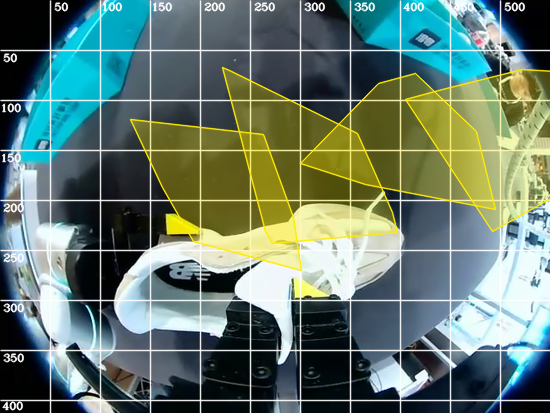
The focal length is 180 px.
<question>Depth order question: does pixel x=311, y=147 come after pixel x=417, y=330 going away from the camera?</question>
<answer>No.</answer>
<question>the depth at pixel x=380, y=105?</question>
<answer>200mm or so.</answer>
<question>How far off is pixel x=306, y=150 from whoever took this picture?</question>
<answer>Approximately 196mm.</answer>
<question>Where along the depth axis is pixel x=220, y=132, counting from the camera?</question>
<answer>About 182mm.</answer>
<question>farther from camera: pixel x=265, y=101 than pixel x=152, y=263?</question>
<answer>Yes.</answer>
